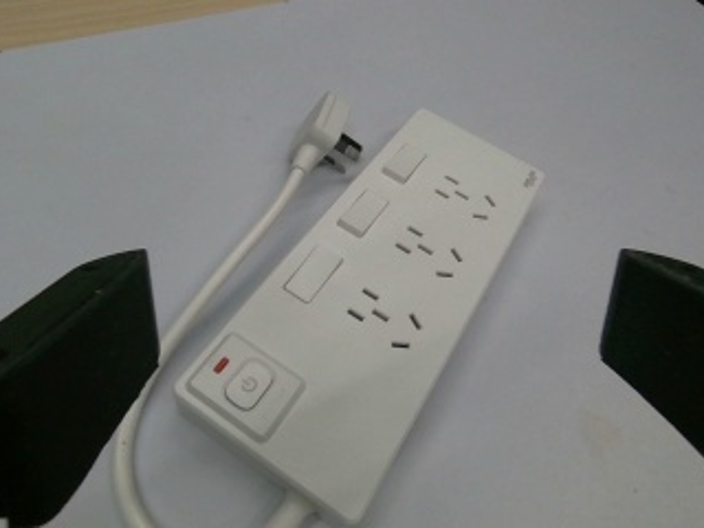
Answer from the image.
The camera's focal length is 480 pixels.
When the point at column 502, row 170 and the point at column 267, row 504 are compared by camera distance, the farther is the point at column 502, row 170.
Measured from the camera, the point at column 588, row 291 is 262 mm away.
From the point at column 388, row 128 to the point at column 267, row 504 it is 228 mm.
